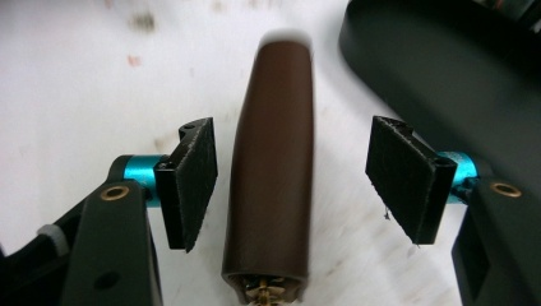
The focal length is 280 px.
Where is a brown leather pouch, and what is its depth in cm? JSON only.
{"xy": [266, 256], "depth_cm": 8.8}
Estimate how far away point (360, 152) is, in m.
0.20
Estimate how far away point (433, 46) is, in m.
0.26
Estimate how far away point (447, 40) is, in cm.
27.0
